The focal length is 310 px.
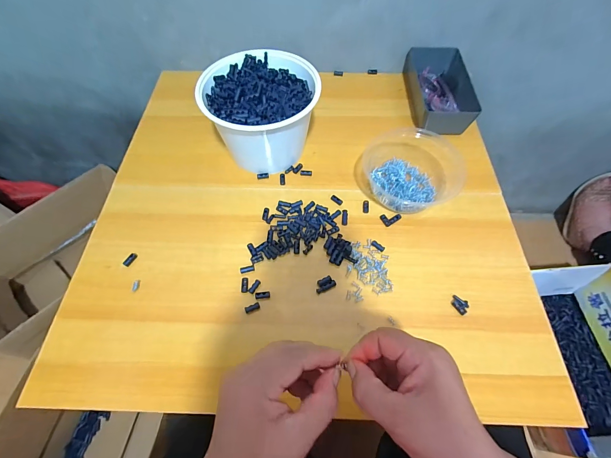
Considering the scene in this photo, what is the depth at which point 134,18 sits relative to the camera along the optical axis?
20.97 inches

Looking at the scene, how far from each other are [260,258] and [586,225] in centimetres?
98.7

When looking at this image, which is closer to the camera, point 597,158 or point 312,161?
point 312,161

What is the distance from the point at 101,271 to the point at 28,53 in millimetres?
521

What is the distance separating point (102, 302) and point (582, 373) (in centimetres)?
103.7

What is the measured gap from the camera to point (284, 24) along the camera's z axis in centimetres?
55.7

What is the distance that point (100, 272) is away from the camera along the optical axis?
40.3 centimetres

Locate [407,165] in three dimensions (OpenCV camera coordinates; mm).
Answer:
(159, -99, 481)

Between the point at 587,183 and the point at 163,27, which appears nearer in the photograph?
the point at 163,27

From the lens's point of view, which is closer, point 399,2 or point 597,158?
point 399,2

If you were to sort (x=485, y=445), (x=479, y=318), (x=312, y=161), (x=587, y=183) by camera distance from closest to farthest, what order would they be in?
(x=485, y=445) → (x=479, y=318) → (x=312, y=161) → (x=587, y=183)

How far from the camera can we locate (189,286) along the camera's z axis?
39.9cm

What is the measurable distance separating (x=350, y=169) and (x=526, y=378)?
345 millimetres

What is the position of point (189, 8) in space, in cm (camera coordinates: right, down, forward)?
(-19.9, -37.9, 52.8)

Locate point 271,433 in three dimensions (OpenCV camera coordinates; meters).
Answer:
(-0.023, 0.134, 0.202)

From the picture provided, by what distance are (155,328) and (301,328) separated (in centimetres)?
17.8

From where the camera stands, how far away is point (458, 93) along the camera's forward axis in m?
0.543

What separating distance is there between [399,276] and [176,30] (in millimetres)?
565

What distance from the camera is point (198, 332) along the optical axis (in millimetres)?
371

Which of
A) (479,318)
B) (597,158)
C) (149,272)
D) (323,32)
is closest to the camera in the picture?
(479,318)

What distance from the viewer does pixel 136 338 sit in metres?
0.368

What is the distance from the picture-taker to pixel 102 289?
1.282ft

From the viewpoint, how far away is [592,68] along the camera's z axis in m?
0.601
